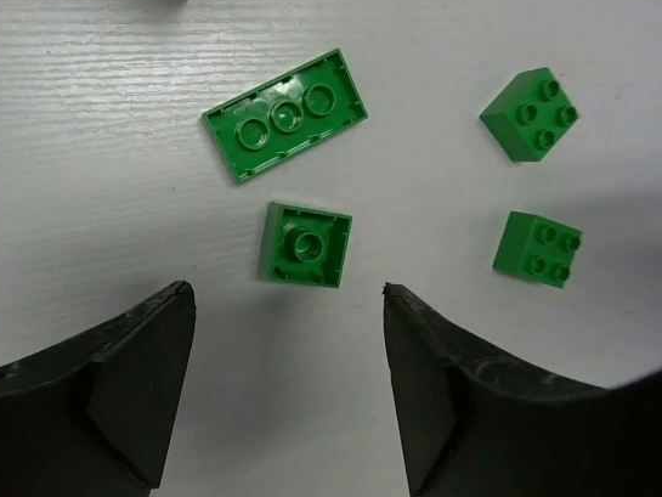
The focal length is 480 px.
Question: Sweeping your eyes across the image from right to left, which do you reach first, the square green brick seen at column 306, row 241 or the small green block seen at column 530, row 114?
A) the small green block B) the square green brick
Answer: A) the small green block

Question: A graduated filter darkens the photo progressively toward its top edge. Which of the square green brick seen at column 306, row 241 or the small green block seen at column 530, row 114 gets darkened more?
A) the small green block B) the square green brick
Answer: A) the small green block

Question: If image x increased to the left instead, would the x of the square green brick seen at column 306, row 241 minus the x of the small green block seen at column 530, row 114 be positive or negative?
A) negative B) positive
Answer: B) positive

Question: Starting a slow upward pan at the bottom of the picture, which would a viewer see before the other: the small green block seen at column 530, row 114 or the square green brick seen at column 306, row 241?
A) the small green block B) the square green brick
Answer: B) the square green brick

